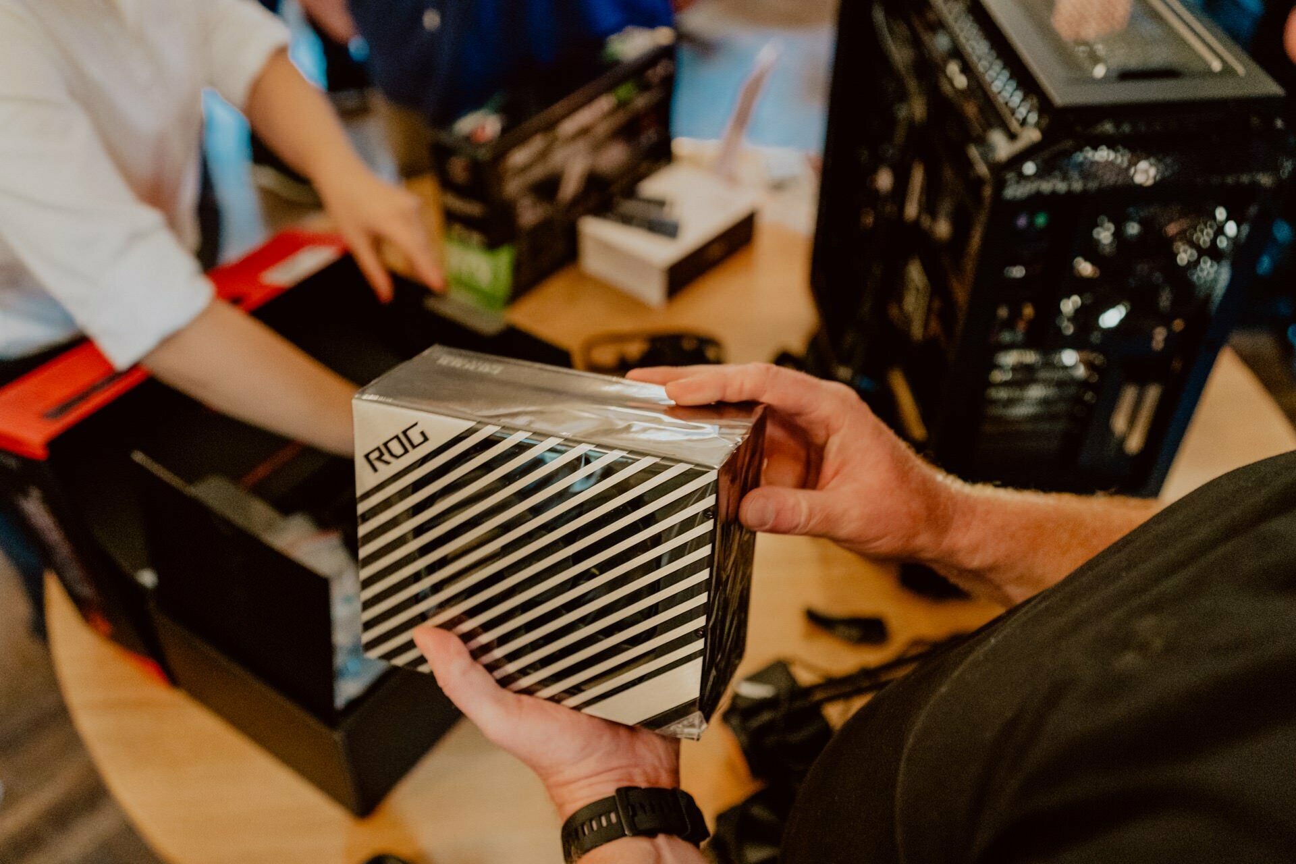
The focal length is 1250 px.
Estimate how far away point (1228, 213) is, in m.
0.771
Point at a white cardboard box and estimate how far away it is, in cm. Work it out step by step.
Location: (670, 256)
Edge pixels: (590, 275), (752, 194)
Size in the image = √((752 − 590)² + (275 − 194)²) = 181 px
True size ≈ 17.5 cm
Depth = focal length × true size / size in the image = 1250 × 17.5 / 181 = 120.9 cm
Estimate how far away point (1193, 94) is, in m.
0.745
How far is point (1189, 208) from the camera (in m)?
0.769
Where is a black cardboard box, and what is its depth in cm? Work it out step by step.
Location: (310, 737)
Edge pixels: (173, 672), (421, 755)
Size in the image = √((421 − 173)² + (755 − 672)²) = 262 px
True size ≈ 16.5 cm
Depth = focal length × true size / size in the image = 1250 × 16.5 / 262 = 78.7 cm
